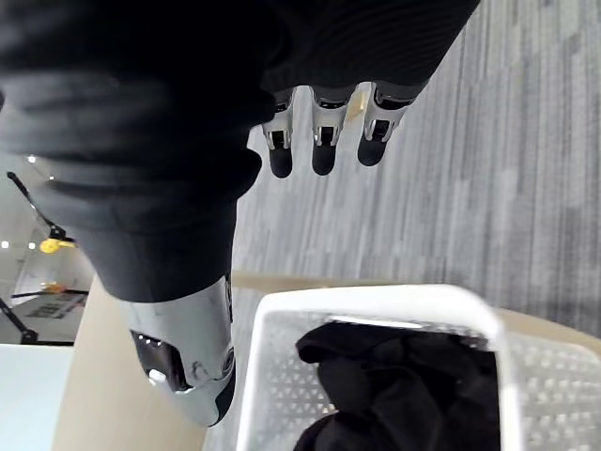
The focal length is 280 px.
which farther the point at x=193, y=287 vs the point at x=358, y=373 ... the point at x=358, y=373
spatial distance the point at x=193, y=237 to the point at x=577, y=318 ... 67 cm
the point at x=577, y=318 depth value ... 47 cm
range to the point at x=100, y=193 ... 5 cm
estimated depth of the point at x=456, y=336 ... 26 cm
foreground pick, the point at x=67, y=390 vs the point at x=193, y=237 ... the point at x=193, y=237
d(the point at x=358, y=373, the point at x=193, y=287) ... 27 cm
